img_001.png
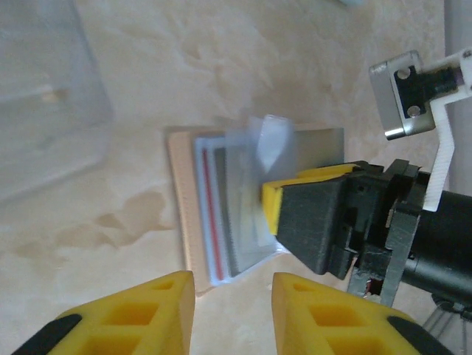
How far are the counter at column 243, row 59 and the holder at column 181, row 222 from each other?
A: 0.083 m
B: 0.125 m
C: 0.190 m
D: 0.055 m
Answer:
B
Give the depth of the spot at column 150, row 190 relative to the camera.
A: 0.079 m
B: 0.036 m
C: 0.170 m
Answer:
C
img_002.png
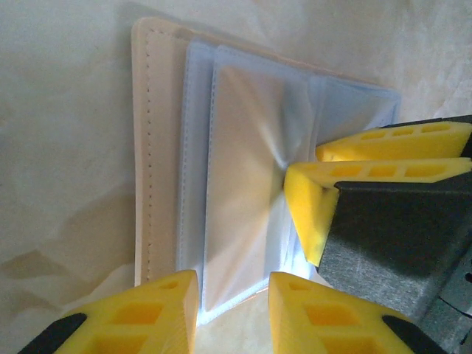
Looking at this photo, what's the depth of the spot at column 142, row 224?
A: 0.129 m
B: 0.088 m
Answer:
B
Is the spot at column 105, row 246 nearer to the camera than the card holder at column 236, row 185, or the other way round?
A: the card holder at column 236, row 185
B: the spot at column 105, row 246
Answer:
B
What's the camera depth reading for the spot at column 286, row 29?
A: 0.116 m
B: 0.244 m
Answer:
A
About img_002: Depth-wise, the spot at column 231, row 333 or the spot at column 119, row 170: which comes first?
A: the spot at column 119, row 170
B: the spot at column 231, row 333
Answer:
A
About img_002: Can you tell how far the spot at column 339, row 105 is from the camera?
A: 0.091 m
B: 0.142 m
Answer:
B
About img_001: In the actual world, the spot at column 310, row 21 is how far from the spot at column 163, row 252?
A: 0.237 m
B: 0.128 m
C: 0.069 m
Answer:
A
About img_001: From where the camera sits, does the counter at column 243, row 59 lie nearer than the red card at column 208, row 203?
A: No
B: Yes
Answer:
A
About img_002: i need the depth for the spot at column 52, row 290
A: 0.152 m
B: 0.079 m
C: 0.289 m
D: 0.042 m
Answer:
B
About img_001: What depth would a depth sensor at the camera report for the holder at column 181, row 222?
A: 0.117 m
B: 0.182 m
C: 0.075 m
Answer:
B
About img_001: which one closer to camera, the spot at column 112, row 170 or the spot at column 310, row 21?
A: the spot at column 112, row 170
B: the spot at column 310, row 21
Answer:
A
